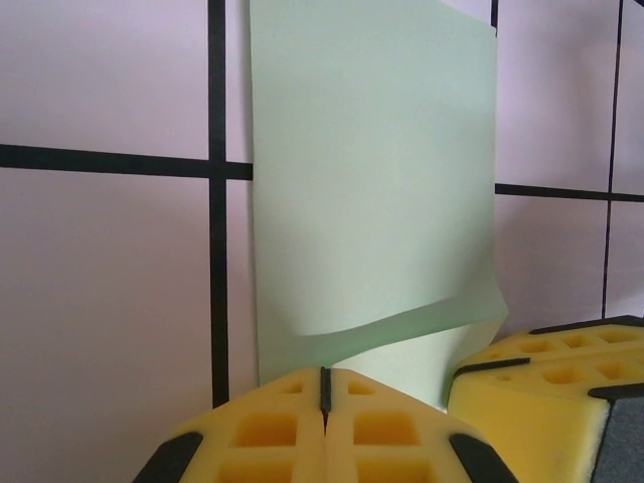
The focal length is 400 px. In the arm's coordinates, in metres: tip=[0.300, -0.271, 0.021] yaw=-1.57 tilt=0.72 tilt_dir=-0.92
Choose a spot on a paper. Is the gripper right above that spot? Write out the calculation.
Paper: at (374, 90)
Where the gripper would land: (299, 373)
Gap right in the picture ≈ 0.024 m
Gap up in the picture ≈ 0.076 m
Picture right, in the arm's axes = (cos(yaw), sin(yaw)) = (cos(-1.57), sin(-1.57)) = (0.001, -1.000)
Picture up, in the arm's axes = (-sin(yaw), cos(yaw)) = (1.000, 0.001)
Move = gap right × picture right + gap up × picture up = 0.024 × (0.001, -1.000) + 0.076 × (1.000, 0.001) = (0.076, -0.024) m
Goal = tip + move = (0.300, -0.271) + (0.076, -0.024) = (0.376, -0.295) m
Length of the move = √(0.076² + (-0.024)²) = 0.080 m
Lined up (within 0.02 m)? 0.080 ≥ 0.02, so no
